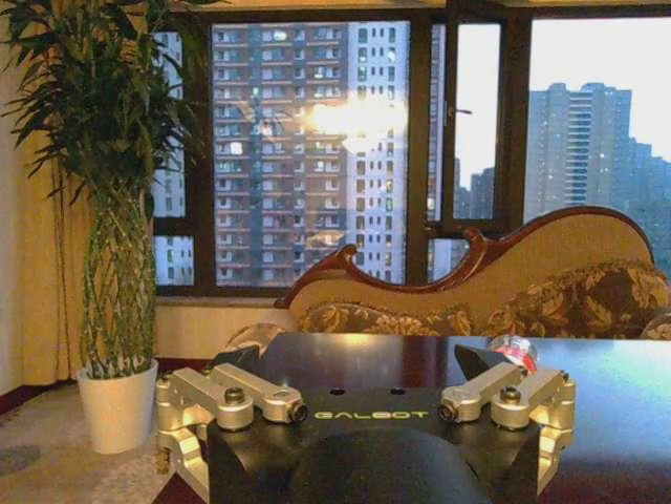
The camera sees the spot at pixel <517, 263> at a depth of 1.695 m.
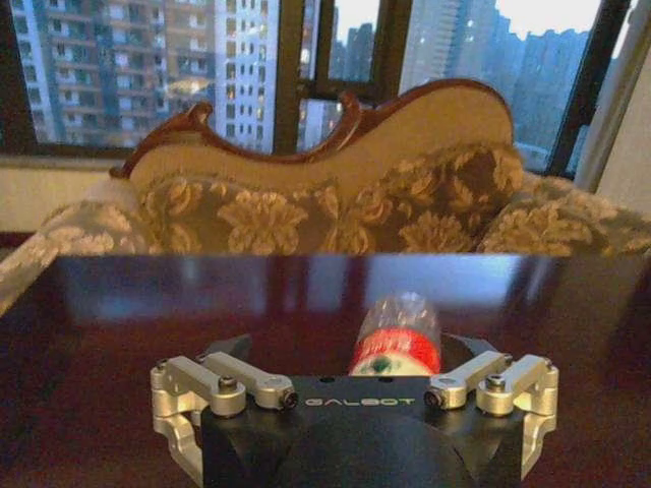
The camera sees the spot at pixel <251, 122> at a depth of 2.064 m.
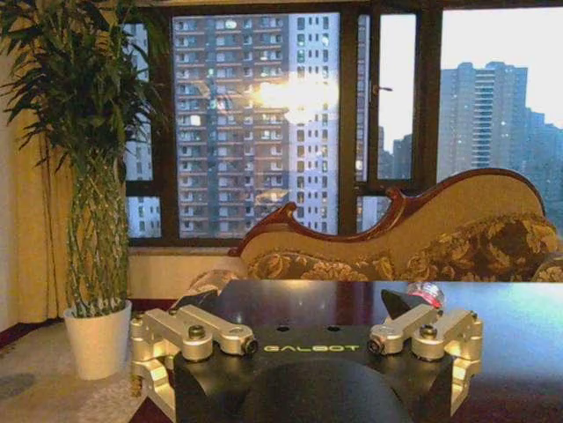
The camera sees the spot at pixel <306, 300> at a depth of 0.585 m.
